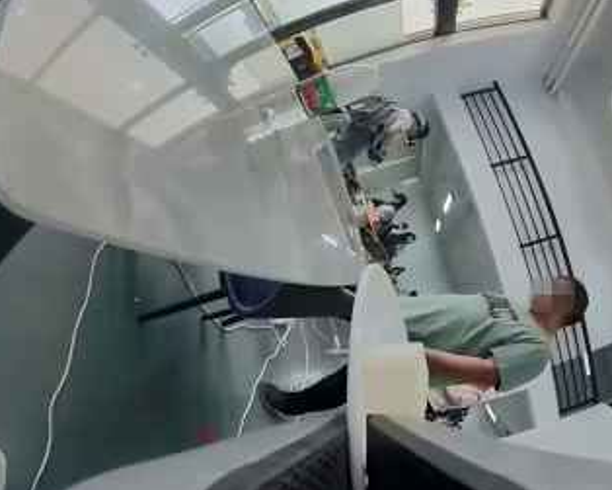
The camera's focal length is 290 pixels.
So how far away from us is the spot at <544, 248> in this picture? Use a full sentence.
In camera coordinates, the spot at <544, 248> has a depth of 3.88 m.

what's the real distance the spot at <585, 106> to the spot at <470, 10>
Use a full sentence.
The distance from the spot at <585, 106> to the spot at <470, 10> is 2.91 m.

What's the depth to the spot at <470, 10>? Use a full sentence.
The distance between the lens and the spot at <470, 10> is 3.40 m.

